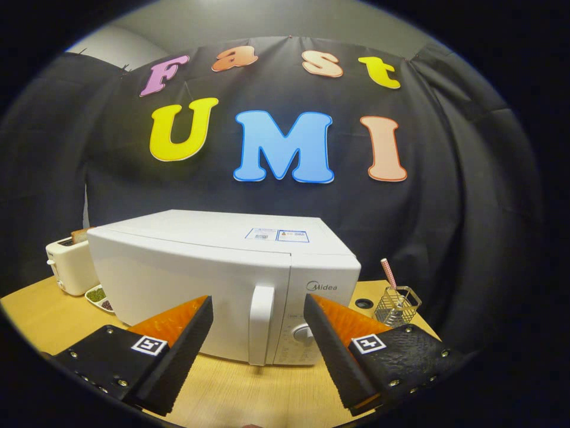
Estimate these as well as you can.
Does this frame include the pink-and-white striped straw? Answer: yes
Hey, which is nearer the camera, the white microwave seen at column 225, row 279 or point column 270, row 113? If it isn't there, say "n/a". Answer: the white microwave seen at column 225, row 279
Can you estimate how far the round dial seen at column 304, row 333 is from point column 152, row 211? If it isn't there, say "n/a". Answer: approx. 29.2 inches
